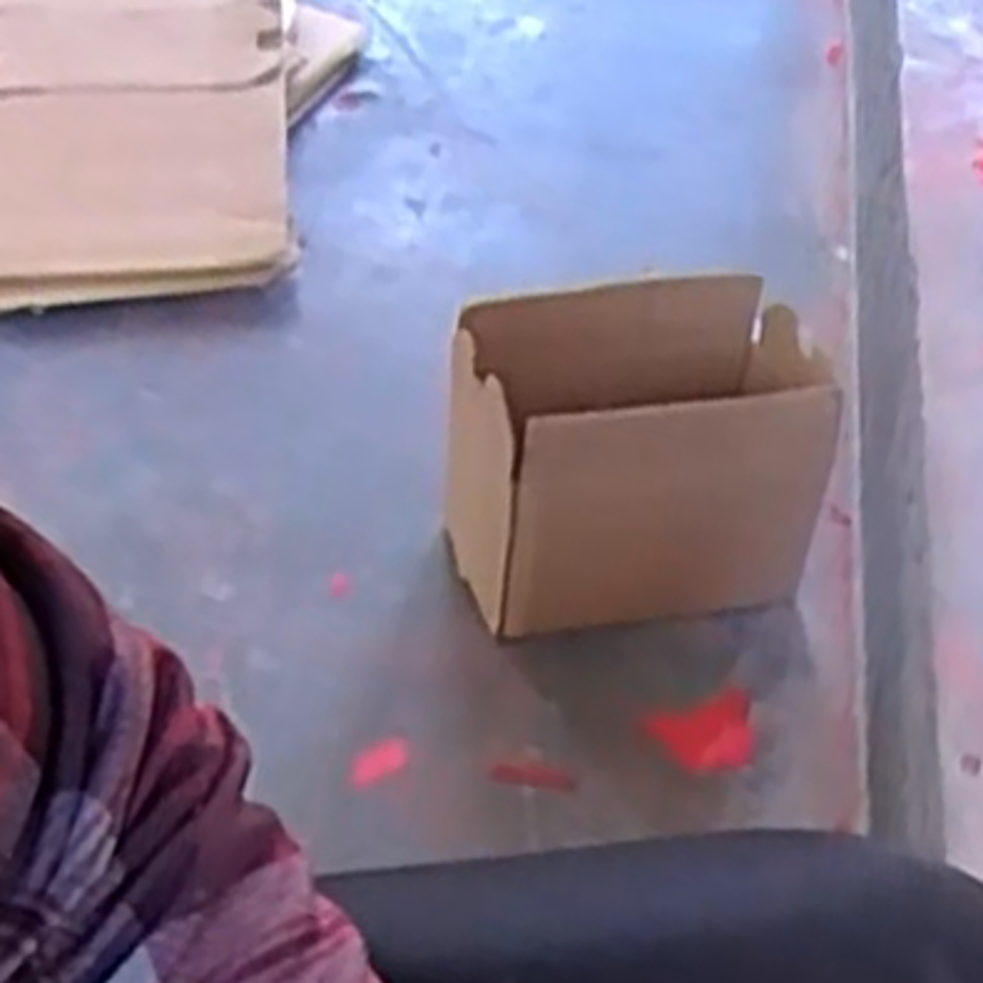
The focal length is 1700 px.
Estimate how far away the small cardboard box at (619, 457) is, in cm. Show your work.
Endpoints: (446, 457), (836, 457)
True span ~ 23.8 cm
Apparent span = 836 - 446 = 390 px
Depth = focal length * true span / apparent span = 1700 * 23.8 / 390 = 103.7 cm
